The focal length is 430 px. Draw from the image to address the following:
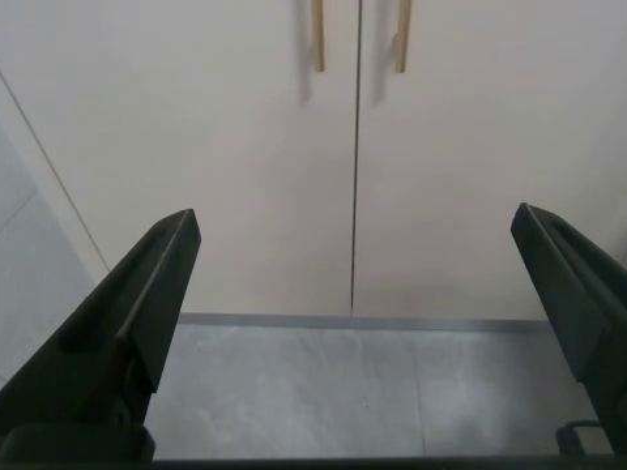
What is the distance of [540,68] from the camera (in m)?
0.43

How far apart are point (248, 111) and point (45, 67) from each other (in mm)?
225

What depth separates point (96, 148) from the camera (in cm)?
54.0

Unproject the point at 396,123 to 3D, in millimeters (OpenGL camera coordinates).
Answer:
(96, 129, -487)

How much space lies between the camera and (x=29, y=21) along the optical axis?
17.21 inches

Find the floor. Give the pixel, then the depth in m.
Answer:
(341, 391), 0.787 m

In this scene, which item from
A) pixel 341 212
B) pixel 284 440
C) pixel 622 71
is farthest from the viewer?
pixel 284 440

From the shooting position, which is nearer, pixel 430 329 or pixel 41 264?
pixel 41 264

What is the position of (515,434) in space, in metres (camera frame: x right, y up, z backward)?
(0.347, -0.343, -0.709)

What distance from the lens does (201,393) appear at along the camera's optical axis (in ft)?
2.62

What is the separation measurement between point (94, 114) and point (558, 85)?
523 mm

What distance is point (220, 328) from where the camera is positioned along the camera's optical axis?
2.951 ft

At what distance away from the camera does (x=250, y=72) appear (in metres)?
0.46

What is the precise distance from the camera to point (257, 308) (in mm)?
758

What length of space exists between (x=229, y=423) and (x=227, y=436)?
2.3 centimetres

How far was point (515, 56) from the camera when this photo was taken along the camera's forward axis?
1.391 feet

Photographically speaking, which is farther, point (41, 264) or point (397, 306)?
point (397, 306)

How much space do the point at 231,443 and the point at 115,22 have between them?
0.65 m
